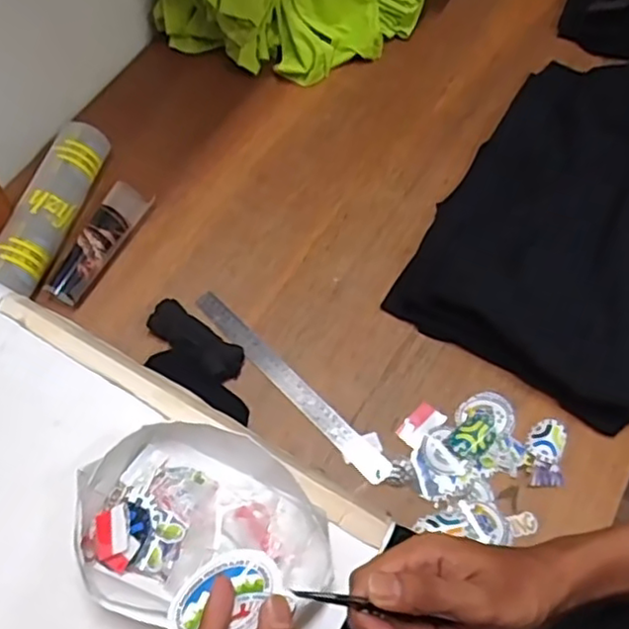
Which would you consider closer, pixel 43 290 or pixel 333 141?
pixel 43 290

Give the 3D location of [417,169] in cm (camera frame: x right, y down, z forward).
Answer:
(14.8, -20.6, 94.4)

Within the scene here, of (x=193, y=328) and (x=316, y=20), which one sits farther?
(x=316, y=20)

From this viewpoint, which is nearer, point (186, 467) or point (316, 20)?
point (186, 467)

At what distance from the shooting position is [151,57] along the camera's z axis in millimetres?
1043

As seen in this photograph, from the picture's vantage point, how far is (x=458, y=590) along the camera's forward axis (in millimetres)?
341

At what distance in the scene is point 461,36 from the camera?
1.067 metres

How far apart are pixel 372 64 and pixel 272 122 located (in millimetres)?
184

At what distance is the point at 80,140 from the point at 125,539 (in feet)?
1.938

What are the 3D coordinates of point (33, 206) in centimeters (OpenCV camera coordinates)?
(-35.8, -13.7, 84.8)

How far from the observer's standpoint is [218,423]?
587 mm

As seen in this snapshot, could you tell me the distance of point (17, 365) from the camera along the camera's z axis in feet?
1.993

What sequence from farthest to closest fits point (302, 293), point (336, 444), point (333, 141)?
1. point (333, 141)
2. point (302, 293)
3. point (336, 444)

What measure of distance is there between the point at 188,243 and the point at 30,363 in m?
0.320

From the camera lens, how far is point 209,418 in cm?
59.0

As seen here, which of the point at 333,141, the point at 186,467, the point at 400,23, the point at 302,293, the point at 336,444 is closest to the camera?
the point at 186,467

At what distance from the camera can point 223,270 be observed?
33.94 inches

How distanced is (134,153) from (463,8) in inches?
22.75

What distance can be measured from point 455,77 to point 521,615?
0.867 meters

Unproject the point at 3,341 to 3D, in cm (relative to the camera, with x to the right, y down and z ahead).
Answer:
(-29.4, 2.6, 62.0)

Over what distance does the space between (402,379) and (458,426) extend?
0.297 feet

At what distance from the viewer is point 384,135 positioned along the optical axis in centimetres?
97.6

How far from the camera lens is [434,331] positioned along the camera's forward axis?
80.2 centimetres
